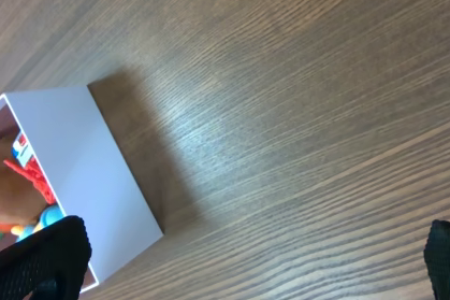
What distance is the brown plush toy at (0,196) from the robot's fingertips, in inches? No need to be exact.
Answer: 15 in.
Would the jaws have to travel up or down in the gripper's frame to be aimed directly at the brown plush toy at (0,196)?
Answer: Down.
